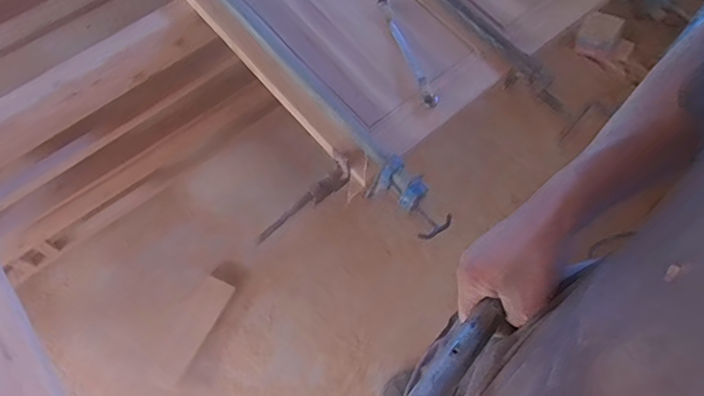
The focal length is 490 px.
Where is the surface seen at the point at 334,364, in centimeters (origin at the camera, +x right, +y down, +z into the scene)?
(-5.3, 47.8, 138.4)

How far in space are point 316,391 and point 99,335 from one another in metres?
0.632

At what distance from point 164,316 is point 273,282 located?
0.326 m

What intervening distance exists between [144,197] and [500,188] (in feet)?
3.652

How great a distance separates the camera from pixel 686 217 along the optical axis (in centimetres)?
23.7

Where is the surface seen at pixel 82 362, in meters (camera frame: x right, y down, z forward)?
(-0.746, 0.455, 1.294)

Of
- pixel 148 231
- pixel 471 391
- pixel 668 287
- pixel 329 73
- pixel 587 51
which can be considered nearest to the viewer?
pixel 668 287

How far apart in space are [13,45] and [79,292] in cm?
95.0

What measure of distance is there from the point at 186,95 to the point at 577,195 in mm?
1151

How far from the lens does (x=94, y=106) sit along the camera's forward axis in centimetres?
98.7

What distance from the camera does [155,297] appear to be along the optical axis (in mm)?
1374

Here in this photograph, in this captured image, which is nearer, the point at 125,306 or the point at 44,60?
the point at 125,306

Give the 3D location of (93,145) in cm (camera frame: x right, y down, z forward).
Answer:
(-67.6, -13.7, 123.9)

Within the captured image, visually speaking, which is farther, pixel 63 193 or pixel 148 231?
pixel 148 231

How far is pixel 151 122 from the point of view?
1318 millimetres

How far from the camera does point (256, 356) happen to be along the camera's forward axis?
1.372 m

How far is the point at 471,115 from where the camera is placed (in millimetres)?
1564

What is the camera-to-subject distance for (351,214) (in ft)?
4.993

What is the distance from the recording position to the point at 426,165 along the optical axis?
5.430 ft

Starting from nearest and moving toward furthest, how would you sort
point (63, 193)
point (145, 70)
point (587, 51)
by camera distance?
point (145, 70), point (63, 193), point (587, 51)

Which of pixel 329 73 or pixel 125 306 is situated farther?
pixel 125 306

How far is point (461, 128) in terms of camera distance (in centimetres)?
158.8

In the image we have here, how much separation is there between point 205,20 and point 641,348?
997 millimetres
